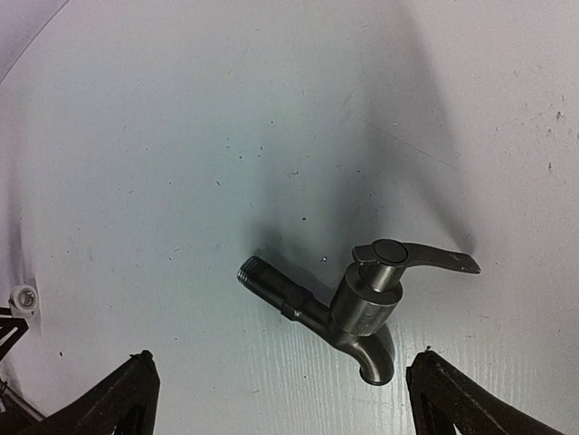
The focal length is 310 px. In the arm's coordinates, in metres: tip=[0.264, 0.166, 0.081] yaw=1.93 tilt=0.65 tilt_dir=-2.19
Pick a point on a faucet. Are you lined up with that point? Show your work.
Faucet: pixel (368, 294)
Going straight down, the gripper lands at: (333, 326)
Gap right in the picture ≈ 0.019 m
Gap up in the picture ≈ 0.020 m
Picture right, in the arm's axes = (cos(yaw), sin(yaw)) = (cos(1.93), sin(1.93)) = (-0.352, 0.936)
Picture up, in the arm's axes = (-sin(yaw), cos(yaw)) = (-0.936, -0.352)
Move = gap right × picture right + gap up × picture up = 0.019 × (-0.352, 0.936) + 0.020 × (-0.936, -0.352) = (-0.025, 0.011) m
Goal = tip + move = (0.264, 0.166) + (-0.025, 0.011) = (0.239, 0.177) m
Length of the move = √((-0.025)² + 0.011²) = 0.027 m
Lined up (within 0.02 m)? 0.027 ≥ 0.02, so no
